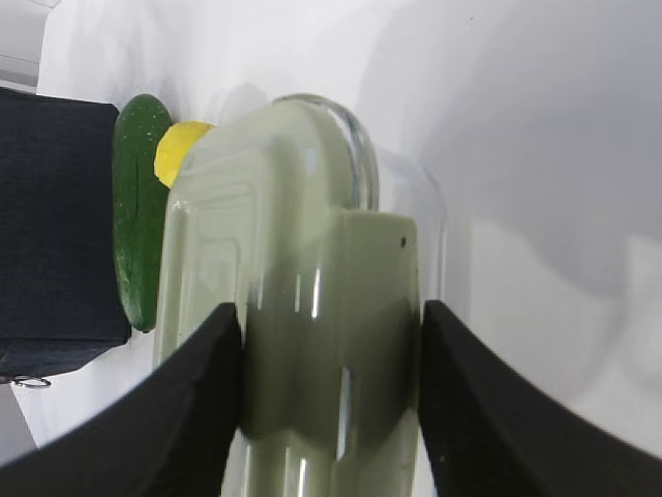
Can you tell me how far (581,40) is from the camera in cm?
16.5

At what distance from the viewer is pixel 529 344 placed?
6.71 inches

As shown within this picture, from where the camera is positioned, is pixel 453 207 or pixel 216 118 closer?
pixel 453 207

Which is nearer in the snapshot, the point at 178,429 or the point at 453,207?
the point at 178,429

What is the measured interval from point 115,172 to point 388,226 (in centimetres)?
32.0

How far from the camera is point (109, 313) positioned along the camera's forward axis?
0.427 m

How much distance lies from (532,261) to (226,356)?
0.116 metres

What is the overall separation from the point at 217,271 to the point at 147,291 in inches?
9.52

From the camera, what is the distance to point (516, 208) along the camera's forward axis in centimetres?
17.8

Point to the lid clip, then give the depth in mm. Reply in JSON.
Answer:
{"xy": [331, 301], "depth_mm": 100}

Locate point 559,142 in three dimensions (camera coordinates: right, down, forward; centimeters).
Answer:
(7.5, -2.9, 16.9)

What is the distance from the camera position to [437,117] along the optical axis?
0.209 meters

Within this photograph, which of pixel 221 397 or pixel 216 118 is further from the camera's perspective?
pixel 216 118

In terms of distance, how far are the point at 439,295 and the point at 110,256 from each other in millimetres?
326

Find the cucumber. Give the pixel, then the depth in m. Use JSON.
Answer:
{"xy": [140, 208], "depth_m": 0.361}

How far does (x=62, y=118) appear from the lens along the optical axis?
45.7 cm

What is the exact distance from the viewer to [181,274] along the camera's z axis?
0.548 ft

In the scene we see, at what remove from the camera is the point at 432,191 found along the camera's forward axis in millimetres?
206

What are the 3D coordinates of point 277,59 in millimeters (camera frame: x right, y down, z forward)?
(-33, -102, 305)
